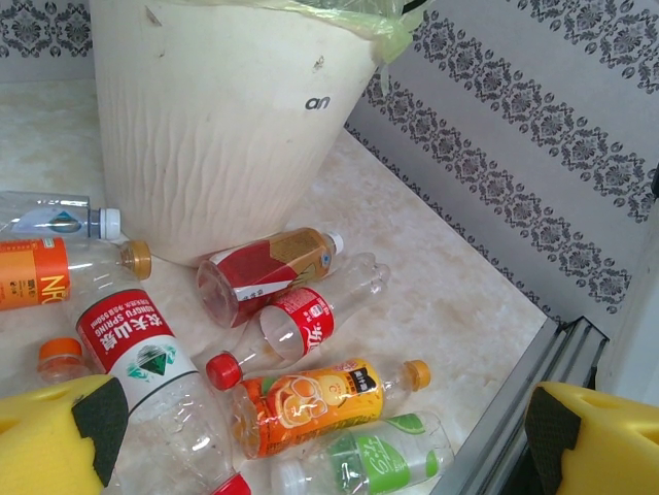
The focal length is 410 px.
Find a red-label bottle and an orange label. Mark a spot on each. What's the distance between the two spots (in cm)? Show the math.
Red-label bottle: at (299, 324), depth ≈ 38.4 cm
Orange label: at (32, 270), depth ≈ 32.7 cm
Gap in the image plane ≈ 22.1 cm
Depth gap = 38.4 - 32.7 = 5.7 cm
Straight-line distance = √(gap in the image plane² + depth gap²) = √(22.1² + 5.7²) = 22.8 cm
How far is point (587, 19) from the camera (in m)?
0.551
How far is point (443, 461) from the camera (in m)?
0.356
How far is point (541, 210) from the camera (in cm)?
67.2
